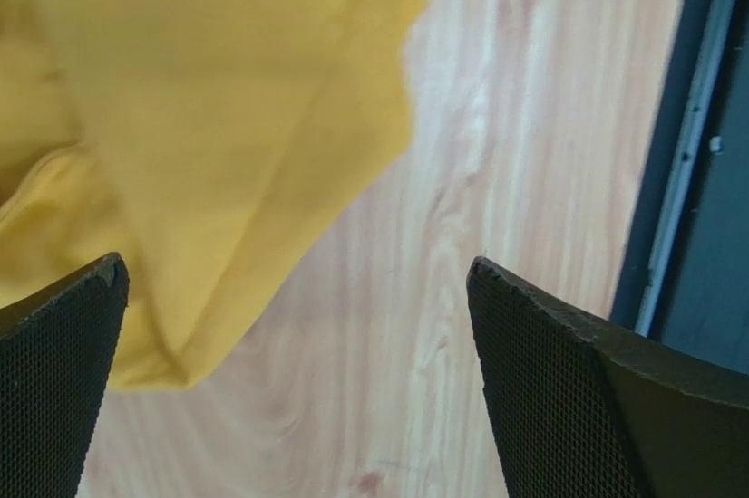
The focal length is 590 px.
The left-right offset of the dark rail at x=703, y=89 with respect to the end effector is 16.1 cm right.
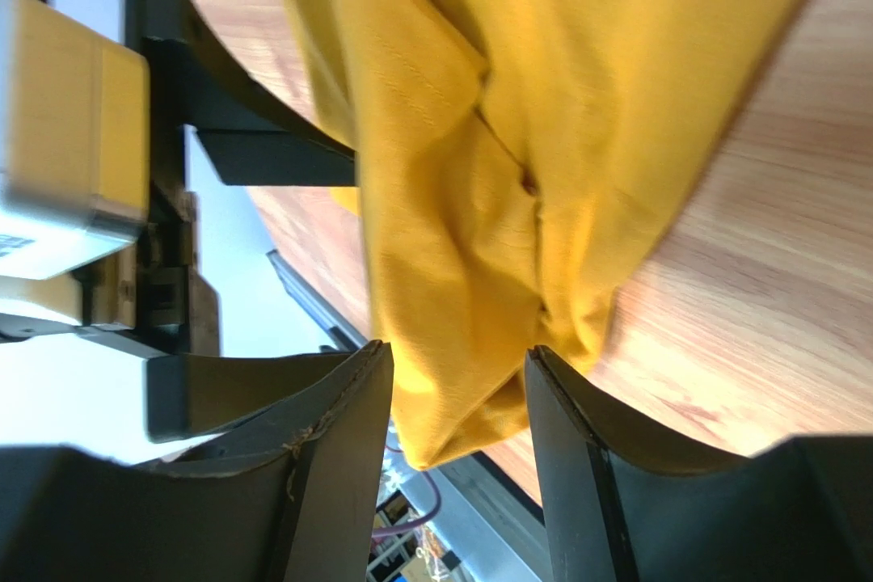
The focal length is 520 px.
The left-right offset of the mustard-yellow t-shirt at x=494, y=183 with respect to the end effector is 1.2 cm right.
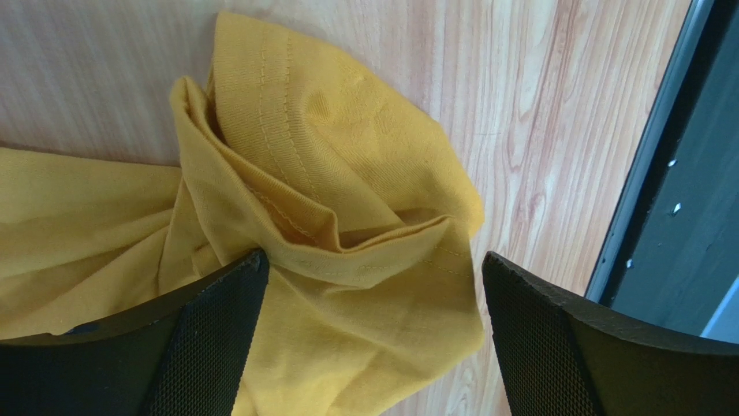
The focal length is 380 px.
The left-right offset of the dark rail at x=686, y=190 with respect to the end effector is 18.4 cm right.
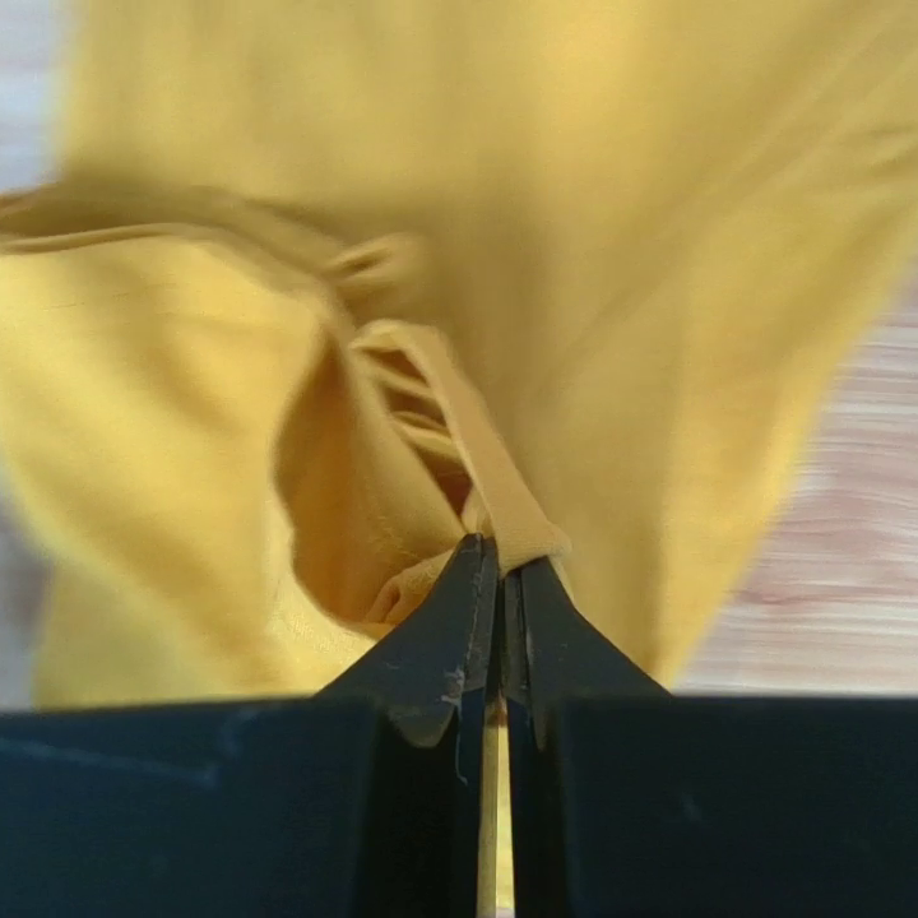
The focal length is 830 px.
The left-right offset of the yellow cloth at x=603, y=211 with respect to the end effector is 2.6 cm right.
